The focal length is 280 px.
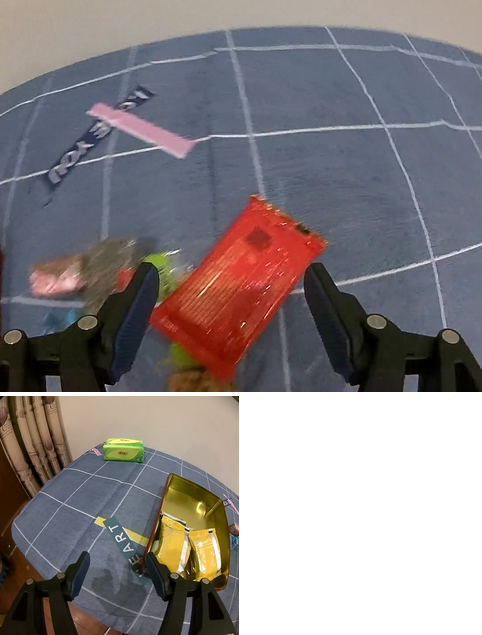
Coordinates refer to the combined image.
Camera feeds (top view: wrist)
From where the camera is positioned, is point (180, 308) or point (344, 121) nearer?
point (180, 308)

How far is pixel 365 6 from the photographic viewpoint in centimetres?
26.4

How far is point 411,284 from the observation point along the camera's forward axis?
0.541ft

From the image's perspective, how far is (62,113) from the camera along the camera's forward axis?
249 mm

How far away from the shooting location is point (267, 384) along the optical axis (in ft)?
0.470

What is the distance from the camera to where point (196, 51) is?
27.4cm

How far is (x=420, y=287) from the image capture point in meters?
0.163

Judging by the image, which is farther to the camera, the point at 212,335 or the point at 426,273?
the point at 426,273

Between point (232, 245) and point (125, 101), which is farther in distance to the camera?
point (125, 101)

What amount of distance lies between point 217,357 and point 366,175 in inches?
6.65

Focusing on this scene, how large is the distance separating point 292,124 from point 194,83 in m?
0.105

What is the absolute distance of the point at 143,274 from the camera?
0.317ft

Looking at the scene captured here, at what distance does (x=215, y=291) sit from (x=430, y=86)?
0.315m

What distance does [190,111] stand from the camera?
0.235m

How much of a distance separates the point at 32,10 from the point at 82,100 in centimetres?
15.4

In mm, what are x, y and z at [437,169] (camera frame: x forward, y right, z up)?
(203, 178, 24)

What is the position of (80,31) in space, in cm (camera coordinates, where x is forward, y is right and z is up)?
(25.5, -19.8, 20.6)
